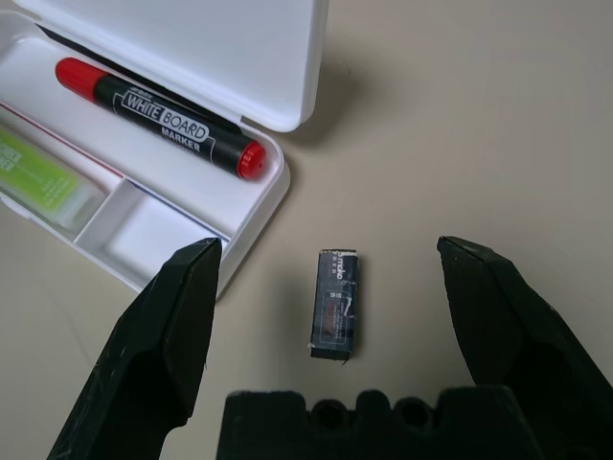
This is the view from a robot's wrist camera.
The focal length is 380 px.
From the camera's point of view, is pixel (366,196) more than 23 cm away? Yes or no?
no
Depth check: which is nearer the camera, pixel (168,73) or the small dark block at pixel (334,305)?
the small dark block at pixel (334,305)
